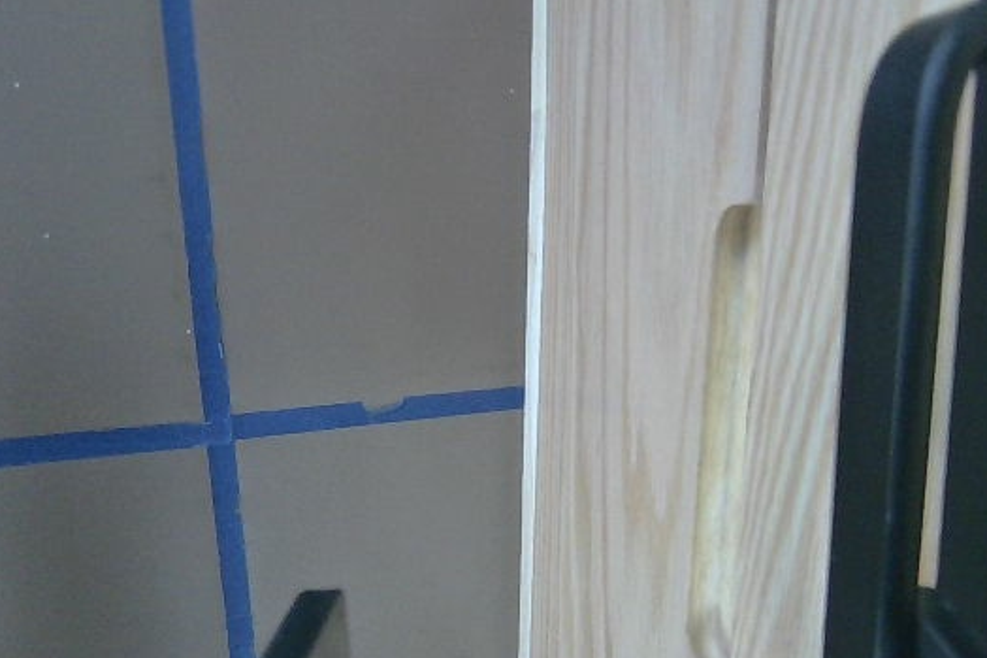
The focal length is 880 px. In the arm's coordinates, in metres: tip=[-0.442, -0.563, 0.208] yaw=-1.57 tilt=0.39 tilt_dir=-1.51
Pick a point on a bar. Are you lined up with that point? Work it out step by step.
Bar: pixel (880, 515)
Spot straight below the gripper: (390, 413)
Offset right in the image ≈ 0.028 m
Offset up in the image ≈ 0.026 m, after correcting for the viewing angle (in raw pixels, the point is below the landing spot)
Image right, in the arm's axes = (cos(yaw), sin(yaw)) = (cos(-1.57), sin(-1.57)) = (0.001, -1.000)
Image up, in the arm's axes = (-sin(yaw), cos(yaw)) = (1.000, 0.001)
Move = offset right × image right + offset up × image up = 0.028 × (0.001, -1.000) + 0.026 × (1.000, 0.001) = (0.026, -0.028) m
Target = tip + move = (-0.442, -0.563) + (0.026, -0.028) = (-0.416, -0.591) m
Distance to move = √(0.026² + (-0.028)²) = 0.038 m
Lined up (within 0.02 m)? 0.038 ≥ 0.02, so no
